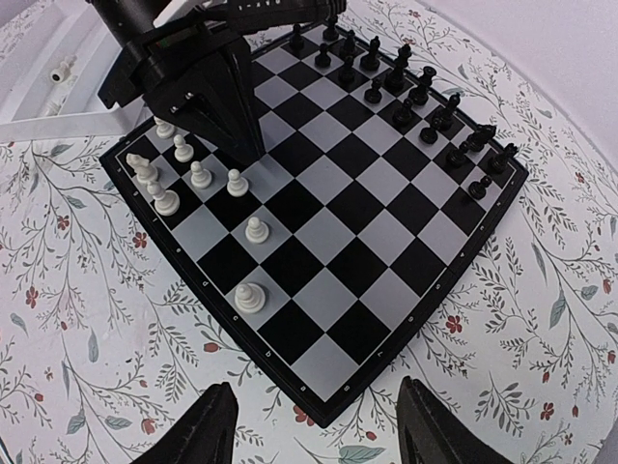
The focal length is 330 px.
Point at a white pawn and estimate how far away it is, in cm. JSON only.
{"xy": [249, 297], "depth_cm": 20.2}
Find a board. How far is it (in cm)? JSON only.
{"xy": [379, 227], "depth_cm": 23.3}
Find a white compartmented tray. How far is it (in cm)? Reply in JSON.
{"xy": [70, 29], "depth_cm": 29.9}
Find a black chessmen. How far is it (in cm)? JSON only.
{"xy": [370, 62], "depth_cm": 28.5}
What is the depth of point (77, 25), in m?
0.31
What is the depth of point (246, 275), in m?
0.22
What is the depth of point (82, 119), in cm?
24.4
